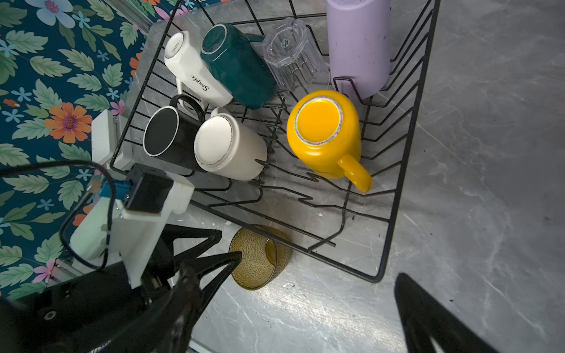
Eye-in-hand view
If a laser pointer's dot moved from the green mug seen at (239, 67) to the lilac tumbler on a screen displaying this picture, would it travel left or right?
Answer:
Right.
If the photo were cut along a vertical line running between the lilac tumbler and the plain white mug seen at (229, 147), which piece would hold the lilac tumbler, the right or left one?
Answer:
Right.
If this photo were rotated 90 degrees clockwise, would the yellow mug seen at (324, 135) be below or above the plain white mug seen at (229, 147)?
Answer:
Below.
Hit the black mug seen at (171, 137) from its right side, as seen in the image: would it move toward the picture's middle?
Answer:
No.
